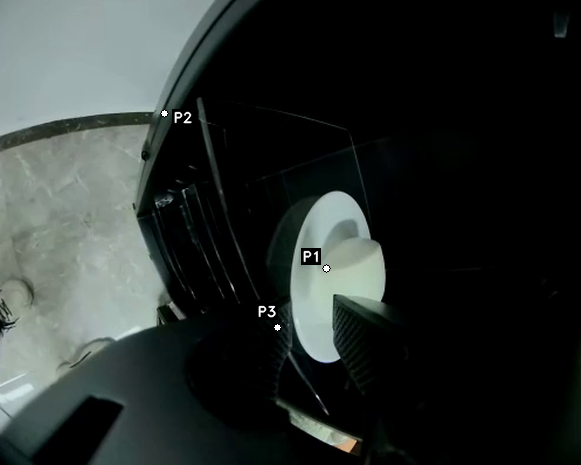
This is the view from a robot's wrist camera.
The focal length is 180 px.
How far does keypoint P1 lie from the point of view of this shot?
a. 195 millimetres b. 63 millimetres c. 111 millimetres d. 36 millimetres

c

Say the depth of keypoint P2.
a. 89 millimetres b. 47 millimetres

a

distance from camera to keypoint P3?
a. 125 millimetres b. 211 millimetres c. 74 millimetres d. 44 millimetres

c

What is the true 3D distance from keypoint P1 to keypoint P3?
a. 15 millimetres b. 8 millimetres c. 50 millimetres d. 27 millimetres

c

